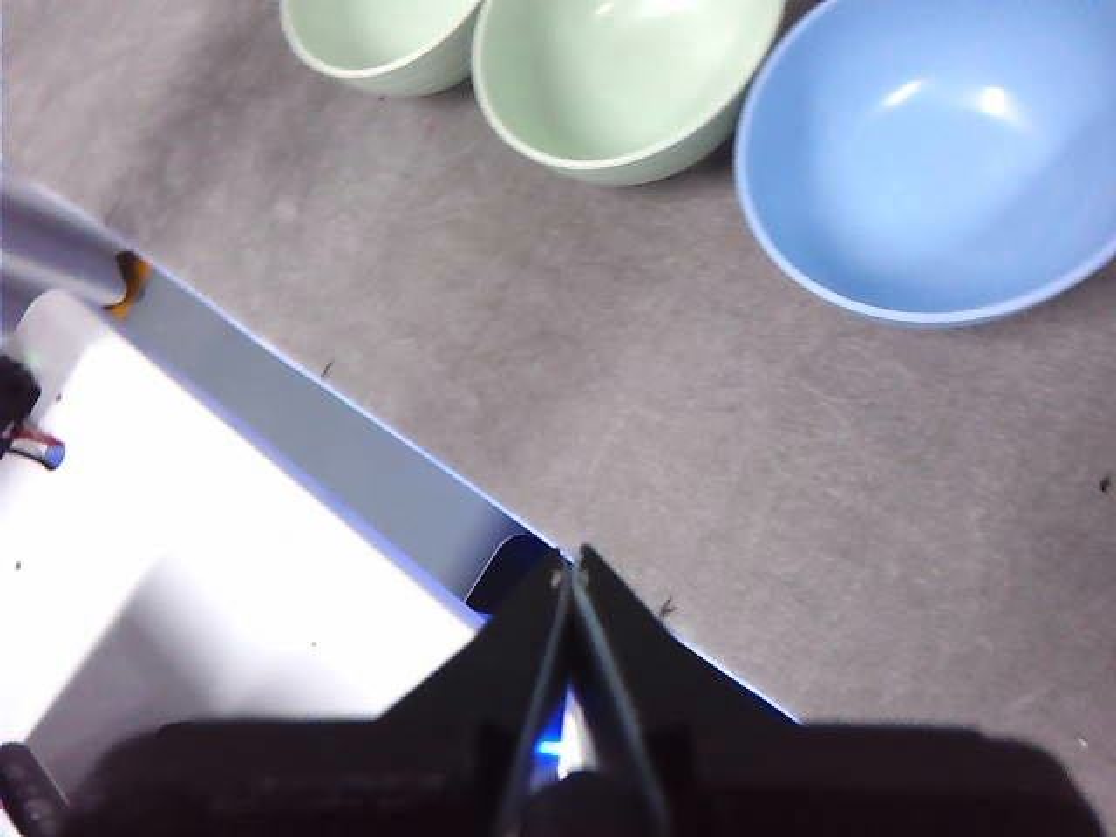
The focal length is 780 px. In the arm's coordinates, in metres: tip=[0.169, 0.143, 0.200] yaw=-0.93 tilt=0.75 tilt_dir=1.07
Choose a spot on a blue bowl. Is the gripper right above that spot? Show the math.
Blue bowl: pixel (928, 140)
Spot straight below the gripper: (745, 621)
Offset right in the picture ≈ 0.086 m
Offset up in the picture ≈ 0.189 m
Picture right, in the arm's axes = (cos(yaw), sin(yaw)) = (cos(-0.93), sin(-0.93)) = (0.598, -0.802)
Picture up, in the arm's axes = (-sin(yaw), cos(yaw)) = (0.802, 0.598)
Move = offset right · picture right + offset up · picture up = 0.086 · (0.598, -0.802) + 0.189 · (0.802, 0.598) = (0.203, 0.044) m
New position = tip + move = (0.169, 0.143) + (0.203, 0.044) = (0.372, 0.187) m
Length of the move = √(0.203² + 0.044²) = 0.208 m
Lined up (within 0.02 m)? 0.208 ≥ 0.02, so no
